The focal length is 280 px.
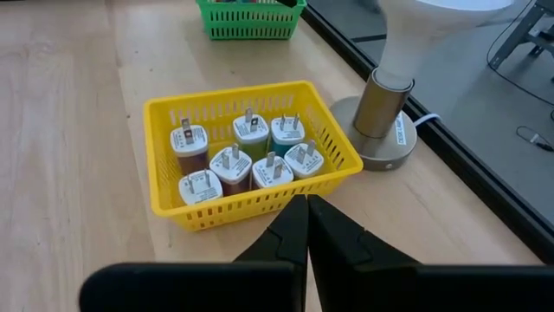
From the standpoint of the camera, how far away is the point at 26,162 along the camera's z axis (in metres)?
0.248

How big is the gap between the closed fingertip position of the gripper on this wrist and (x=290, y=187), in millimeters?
92

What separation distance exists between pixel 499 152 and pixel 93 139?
1.962m

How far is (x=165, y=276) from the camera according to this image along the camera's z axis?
35mm

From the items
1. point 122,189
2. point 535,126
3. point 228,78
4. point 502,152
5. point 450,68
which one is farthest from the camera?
point 450,68

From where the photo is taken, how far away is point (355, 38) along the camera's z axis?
2.279 metres

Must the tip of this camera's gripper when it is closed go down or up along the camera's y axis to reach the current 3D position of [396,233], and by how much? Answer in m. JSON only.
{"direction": "down", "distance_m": 0.047}

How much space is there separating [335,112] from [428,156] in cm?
11.4

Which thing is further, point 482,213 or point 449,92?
point 449,92

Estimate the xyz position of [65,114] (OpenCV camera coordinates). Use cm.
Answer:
(-22.1, -4.5, 28.8)

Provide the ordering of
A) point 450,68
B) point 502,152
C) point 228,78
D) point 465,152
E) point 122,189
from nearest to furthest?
point 122,189
point 465,152
point 228,78
point 502,152
point 450,68

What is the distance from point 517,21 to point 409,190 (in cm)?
367.1

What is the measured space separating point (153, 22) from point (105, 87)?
6.26 inches

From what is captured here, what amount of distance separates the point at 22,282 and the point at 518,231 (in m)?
0.400

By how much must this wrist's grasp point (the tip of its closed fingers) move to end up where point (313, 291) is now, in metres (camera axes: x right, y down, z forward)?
(0.015, 0.080, 0.099)

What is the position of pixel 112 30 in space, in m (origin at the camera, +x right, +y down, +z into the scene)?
(-0.238, -0.182, 0.397)

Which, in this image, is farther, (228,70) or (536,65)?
(536,65)

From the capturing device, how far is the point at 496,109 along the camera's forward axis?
1869 millimetres

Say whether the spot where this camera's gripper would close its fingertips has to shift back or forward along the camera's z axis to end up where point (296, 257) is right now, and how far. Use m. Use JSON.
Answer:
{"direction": "back", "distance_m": 0.049}

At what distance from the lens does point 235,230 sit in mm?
231

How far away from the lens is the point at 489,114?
182.4 cm

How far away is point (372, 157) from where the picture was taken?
0.275m

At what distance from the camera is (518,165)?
1549 mm

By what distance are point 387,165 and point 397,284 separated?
0.257m

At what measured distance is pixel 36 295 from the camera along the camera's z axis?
186 millimetres

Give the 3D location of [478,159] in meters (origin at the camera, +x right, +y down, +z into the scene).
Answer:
(0.209, 0.000, 0.292)
